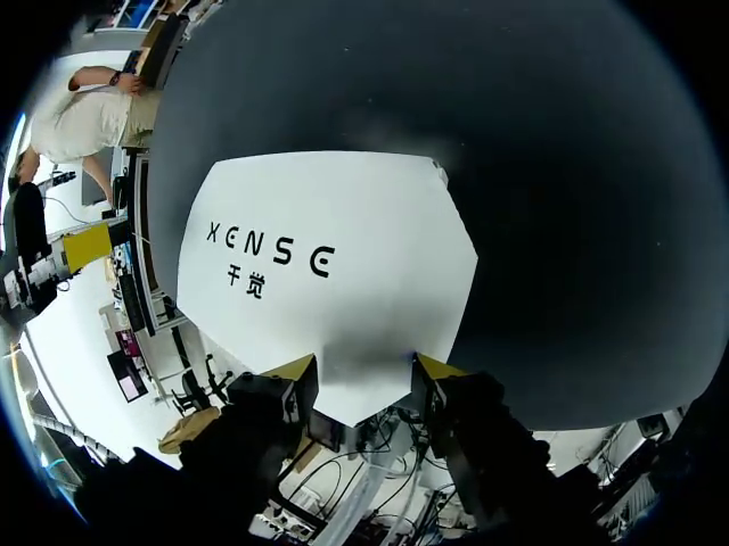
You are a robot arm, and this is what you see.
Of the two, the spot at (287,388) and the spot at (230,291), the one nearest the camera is the spot at (287,388).
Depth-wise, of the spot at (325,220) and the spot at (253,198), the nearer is the spot at (325,220).
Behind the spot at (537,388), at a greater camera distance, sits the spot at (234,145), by 8.0 centimetres.
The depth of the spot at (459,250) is 11.1 centimetres.
